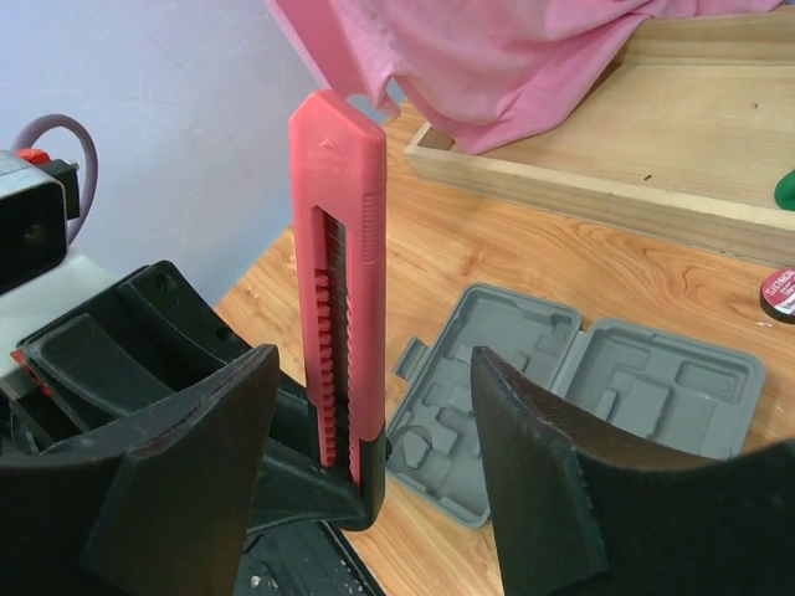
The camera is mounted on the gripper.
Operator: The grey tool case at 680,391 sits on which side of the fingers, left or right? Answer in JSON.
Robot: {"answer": "right"}
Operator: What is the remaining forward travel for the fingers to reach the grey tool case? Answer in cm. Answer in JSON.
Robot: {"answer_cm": 9.4}
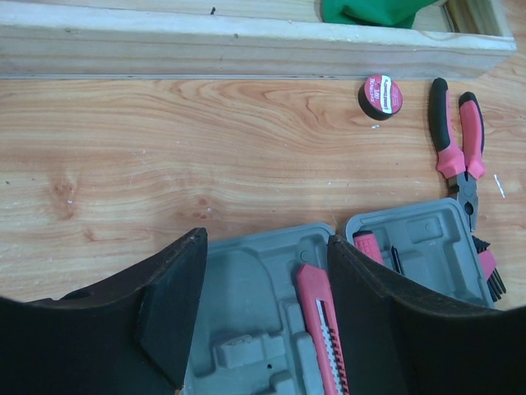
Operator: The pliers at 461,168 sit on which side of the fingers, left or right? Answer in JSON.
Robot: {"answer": "right"}
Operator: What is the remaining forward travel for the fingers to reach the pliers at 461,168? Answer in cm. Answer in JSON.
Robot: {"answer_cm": 13.8}
